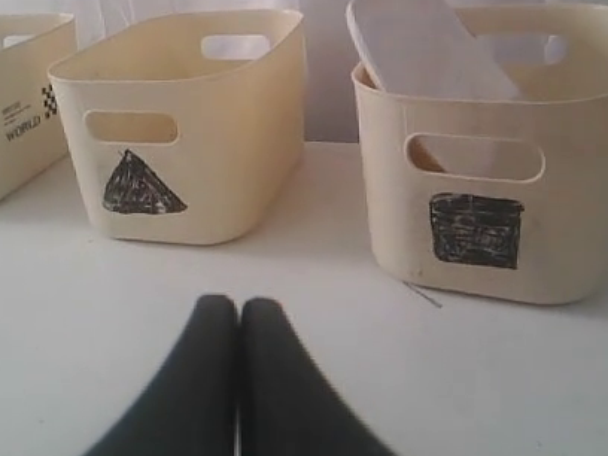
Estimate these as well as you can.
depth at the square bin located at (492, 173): 475 mm
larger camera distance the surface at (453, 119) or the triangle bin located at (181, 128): the triangle bin located at (181, 128)
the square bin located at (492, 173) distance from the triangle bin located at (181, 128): 220 mm
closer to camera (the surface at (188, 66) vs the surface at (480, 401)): the surface at (480, 401)
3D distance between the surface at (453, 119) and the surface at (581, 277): 135 mm
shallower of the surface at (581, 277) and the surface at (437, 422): the surface at (437, 422)
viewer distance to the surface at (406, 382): 441 mm
